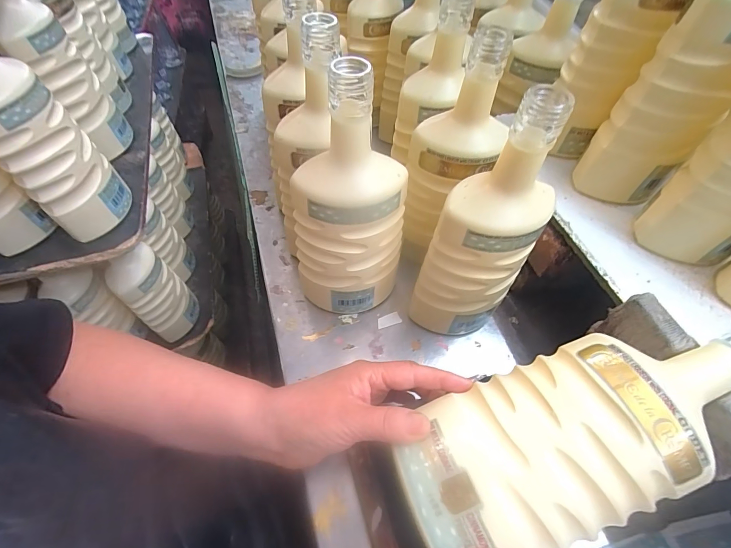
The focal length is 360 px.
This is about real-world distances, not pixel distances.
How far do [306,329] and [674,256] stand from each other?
1.173 feet

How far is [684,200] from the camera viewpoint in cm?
28.9

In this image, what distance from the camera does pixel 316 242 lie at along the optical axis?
32.6 cm

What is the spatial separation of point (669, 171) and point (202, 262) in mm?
743

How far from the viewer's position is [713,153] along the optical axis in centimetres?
27.3

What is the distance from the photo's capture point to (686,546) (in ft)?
0.974

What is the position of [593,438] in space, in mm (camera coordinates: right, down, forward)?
(130, 94, 205)

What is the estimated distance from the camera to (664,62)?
273 millimetres

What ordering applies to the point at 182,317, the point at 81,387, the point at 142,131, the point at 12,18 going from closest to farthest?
1. the point at 81,387
2. the point at 12,18
3. the point at 142,131
4. the point at 182,317

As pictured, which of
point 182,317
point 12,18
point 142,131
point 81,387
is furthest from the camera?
point 182,317

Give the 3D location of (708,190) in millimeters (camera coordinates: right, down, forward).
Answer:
(261, -64, 274)

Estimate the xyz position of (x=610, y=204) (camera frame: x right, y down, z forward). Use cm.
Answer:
(24.6, -7.0, 36.1)

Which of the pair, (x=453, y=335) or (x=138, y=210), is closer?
(x=453, y=335)

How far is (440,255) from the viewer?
315 millimetres

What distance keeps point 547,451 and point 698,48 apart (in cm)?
29.6

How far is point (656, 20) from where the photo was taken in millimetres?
288

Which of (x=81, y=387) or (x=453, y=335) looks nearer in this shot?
(x=81, y=387)

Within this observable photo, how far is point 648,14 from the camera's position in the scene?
0.290 m

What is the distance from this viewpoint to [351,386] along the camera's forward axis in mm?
262

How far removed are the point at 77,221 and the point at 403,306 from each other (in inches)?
15.11

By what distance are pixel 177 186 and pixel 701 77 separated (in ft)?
2.626

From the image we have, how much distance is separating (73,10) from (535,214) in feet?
2.059

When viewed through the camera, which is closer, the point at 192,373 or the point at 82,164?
the point at 192,373
